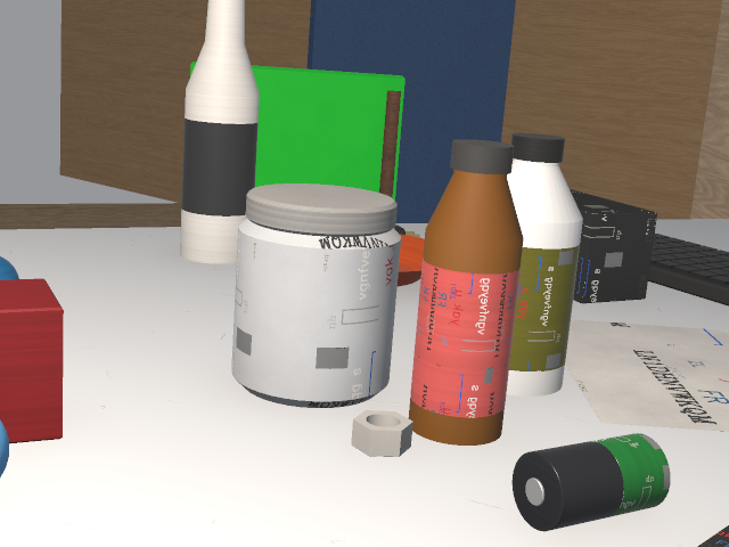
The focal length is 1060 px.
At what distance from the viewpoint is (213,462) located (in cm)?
48.6

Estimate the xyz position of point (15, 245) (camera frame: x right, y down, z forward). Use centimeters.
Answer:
(-29.1, -2.3, 87.7)

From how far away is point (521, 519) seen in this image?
453 millimetres

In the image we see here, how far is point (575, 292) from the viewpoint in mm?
833

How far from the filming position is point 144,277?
0.806 m

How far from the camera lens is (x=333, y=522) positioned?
436mm

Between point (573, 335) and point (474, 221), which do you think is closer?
point (474, 221)

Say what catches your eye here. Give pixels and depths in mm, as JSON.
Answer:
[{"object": "bottle", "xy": [467, 301], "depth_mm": 510}, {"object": "jar", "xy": [316, 294], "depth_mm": 542}, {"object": "nut", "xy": [382, 433], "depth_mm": 503}]

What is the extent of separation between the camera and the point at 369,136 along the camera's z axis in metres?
2.112

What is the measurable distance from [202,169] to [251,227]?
30.5 centimetres

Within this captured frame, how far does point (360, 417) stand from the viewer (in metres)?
0.517

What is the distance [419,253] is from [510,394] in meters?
0.316

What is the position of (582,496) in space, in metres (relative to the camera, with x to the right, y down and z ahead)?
(0.089, 0.091, 0.433)

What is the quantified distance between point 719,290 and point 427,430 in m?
0.423

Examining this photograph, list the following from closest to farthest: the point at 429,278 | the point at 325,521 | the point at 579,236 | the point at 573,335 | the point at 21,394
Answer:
the point at 325,521 < the point at 21,394 < the point at 429,278 < the point at 579,236 < the point at 573,335

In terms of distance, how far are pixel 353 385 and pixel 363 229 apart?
84mm

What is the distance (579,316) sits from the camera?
791 mm

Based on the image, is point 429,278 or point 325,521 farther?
point 429,278
